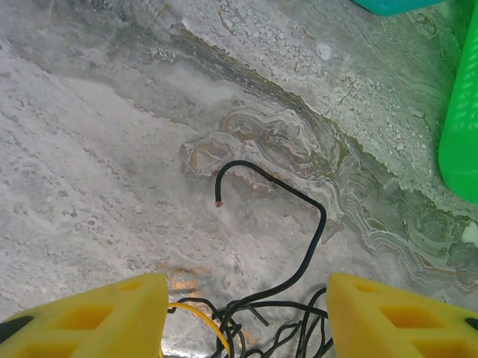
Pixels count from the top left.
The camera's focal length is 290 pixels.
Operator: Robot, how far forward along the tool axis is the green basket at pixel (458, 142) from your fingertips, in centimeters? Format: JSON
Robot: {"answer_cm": 11.1}
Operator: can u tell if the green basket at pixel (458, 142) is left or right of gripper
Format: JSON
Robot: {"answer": "right"}
